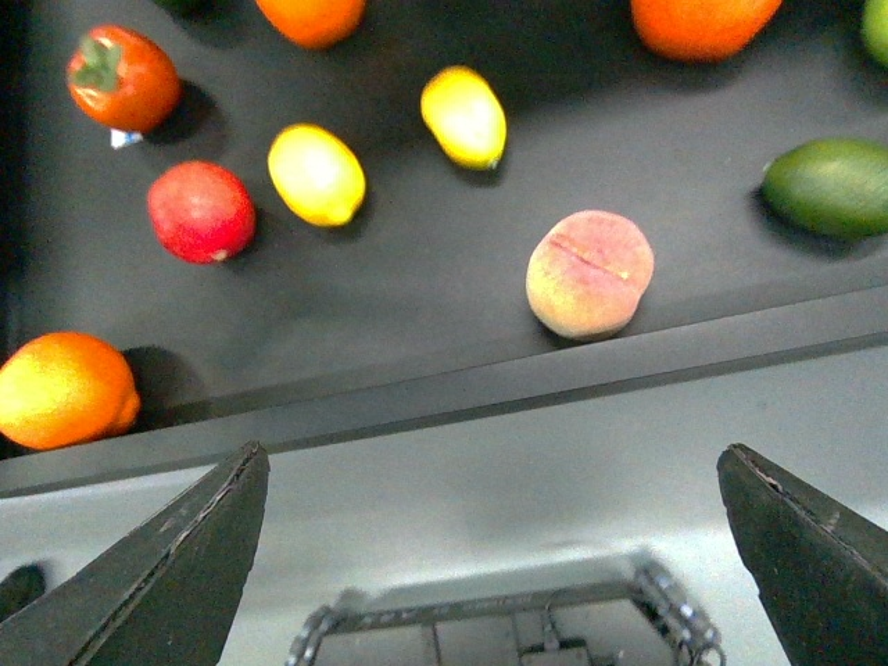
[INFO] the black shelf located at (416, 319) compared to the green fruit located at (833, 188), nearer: the green fruit
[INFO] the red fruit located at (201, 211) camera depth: 16 inches
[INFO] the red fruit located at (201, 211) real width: 3 inches
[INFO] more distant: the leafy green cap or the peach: the leafy green cap
